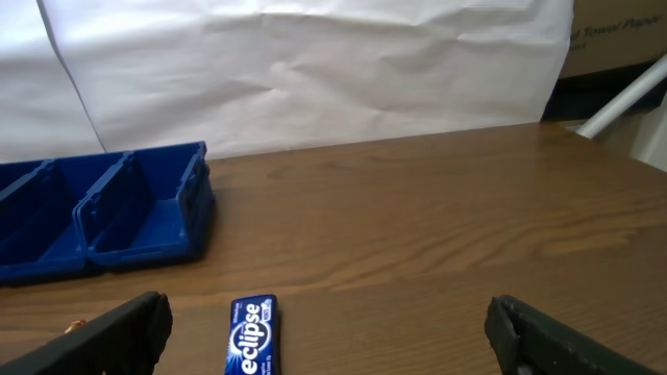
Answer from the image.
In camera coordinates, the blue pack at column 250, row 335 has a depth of 10.3 inches.
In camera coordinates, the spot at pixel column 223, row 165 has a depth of 23.1 inches.
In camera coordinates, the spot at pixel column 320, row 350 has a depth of 10.7 inches.
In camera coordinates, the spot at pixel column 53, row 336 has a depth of 11.8 inches.
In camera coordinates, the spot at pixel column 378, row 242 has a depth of 15.1 inches.
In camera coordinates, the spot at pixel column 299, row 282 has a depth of 13.3 inches.
